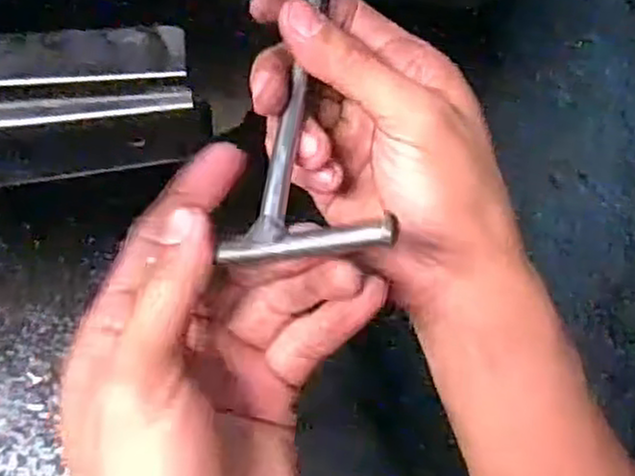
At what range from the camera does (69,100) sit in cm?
32.9

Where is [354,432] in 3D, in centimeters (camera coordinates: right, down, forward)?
(2.7, 13.0, 52.7)

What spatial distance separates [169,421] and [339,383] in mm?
312

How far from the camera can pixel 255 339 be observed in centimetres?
29.1

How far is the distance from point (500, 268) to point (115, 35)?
189 mm

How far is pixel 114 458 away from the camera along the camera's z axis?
0.234m

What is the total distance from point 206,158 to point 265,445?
10.7cm

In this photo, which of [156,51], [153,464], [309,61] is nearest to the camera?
[153,464]

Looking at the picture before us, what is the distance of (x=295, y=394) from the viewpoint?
0.287 metres

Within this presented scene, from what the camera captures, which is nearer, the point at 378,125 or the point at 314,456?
the point at 378,125

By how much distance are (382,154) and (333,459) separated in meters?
0.300

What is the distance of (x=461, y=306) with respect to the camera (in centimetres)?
29.5

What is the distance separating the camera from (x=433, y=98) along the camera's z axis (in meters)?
0.274

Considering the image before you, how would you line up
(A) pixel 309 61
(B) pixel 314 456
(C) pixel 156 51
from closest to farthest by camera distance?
(A) pixel 309 61
(C) pixel 156 51
(B) pixel 314 456

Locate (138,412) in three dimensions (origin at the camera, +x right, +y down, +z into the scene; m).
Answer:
(-0.052, 0.050, 0.233)

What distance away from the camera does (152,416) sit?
0.234m

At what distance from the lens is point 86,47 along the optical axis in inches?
12.60

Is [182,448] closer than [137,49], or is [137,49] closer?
[182,448]

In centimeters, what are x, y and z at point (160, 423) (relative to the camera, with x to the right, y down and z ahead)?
(-4.6, 5.4, 23.4)

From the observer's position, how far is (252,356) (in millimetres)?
289

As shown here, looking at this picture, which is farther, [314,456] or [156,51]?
[314,456]

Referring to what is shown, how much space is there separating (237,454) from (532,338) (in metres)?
0.122

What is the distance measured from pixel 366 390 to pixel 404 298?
0.802 ft
